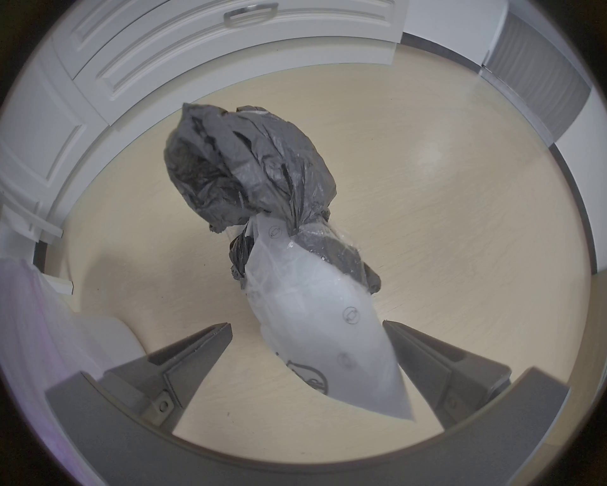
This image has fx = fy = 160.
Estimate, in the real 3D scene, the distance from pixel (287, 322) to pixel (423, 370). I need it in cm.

Approx. 6.6 cm.

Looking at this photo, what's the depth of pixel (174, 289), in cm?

Approx. 15.2 cm.

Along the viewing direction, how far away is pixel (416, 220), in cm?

Approx. 16.0 cm.

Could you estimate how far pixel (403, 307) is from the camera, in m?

Approx. 0.135 m.

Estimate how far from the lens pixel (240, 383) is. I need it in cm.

Approx. 12.2 cm.

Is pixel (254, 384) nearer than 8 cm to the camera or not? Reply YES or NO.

NO.

